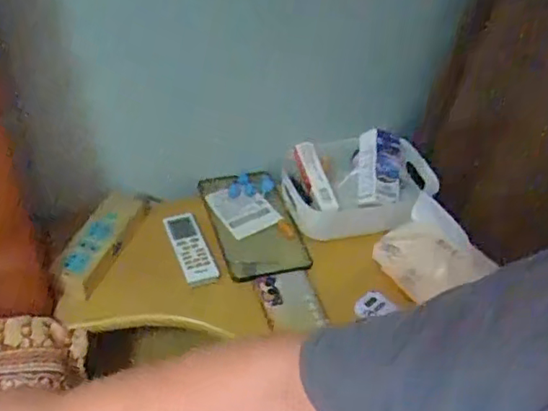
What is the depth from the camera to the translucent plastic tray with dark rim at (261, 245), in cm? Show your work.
Edge pixels: (236, 175), (274, 274)
Actual size across the line of sight: about 15.5 cm
Size in pixels = sqrt((274 - 236)^2 + (274 - 175)^2) = 106 px
Focal length: about 570 px
Depth = focal length * actual size / size in pixels = 570 * 15.5 / 106 = 83.3 cm
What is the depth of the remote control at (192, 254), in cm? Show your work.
Edge pixels: (177, 214), (207, 283)
Actual size across the line of sight: about 10.4 cm
Size in pixels = sqrt((207 - 177)^2 + (283 - 214)^2) = 75 px
Depth = focal length * actual size / size in pixels = 570 * 10.4 / 75 = 79.0 cm
